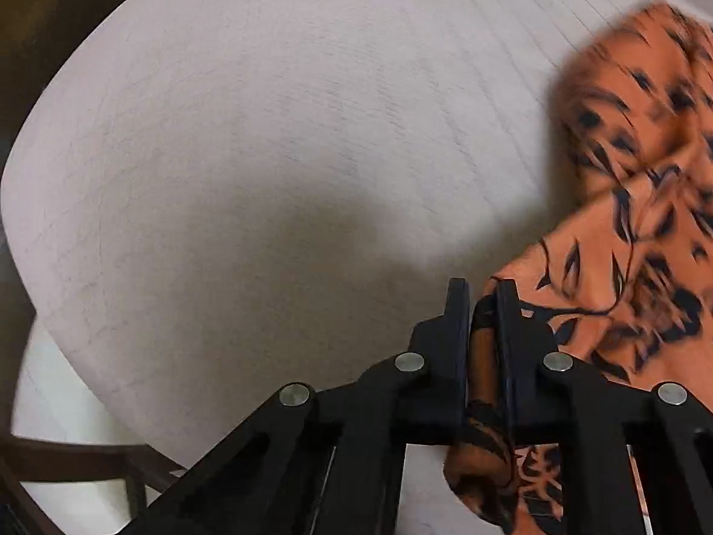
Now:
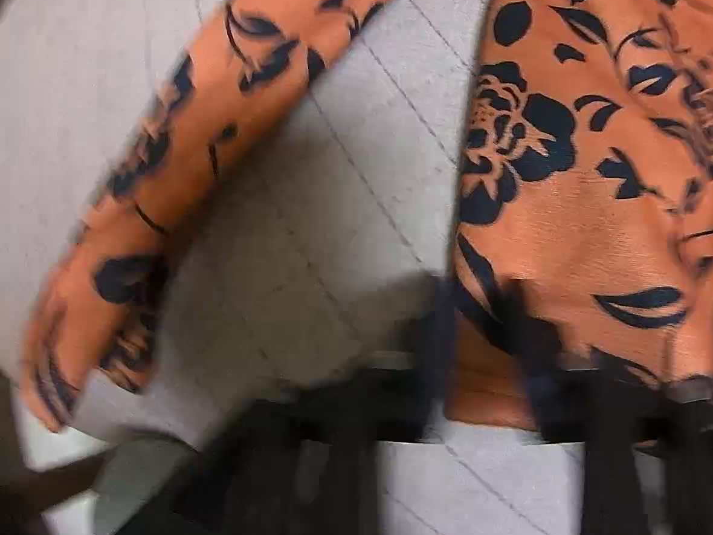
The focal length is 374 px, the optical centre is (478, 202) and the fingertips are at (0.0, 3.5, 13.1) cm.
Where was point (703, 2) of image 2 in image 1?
out of view
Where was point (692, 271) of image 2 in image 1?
out of view
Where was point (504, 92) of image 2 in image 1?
[655, 281]
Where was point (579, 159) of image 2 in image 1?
[702, 333]
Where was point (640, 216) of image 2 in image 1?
out of view
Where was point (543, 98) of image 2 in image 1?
[684, 288]
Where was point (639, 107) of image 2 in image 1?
out of view
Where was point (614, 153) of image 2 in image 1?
out of view
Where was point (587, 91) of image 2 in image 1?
[708, 283]
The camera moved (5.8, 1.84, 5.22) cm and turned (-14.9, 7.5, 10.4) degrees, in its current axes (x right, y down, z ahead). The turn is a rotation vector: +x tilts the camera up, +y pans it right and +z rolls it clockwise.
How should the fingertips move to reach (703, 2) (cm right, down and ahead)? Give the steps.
Same point in image 1: out of view, so can't triangulate
Depth by eye ≈ 20.0 cm
Right of the camera ≈ 15.9 cm
Down from the camera ≈ -14.2 cm
From the fingertips = (right, down, depth) - fingertips = (15.9, -14.2, 20.0) - (0.0, 3.5, 13.1) = (15.9, -17.7, 6.9) cm
Between the fingers? no
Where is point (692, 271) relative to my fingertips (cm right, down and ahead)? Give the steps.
Same point in image 1: out of view, so can't triangulate
Depth by eye ≈ 13.6 cm
Right of the camera ≈ 9.0 cm
Down from the camera ≈ 2.9 cm
From the fingertips = (right, down, depth) - fingertips = (9.0, 2.9, 13.6) - (0.0, 3.5, 13.1) = (9.0, -0.6, 0.5) cm
Between the fingers? no
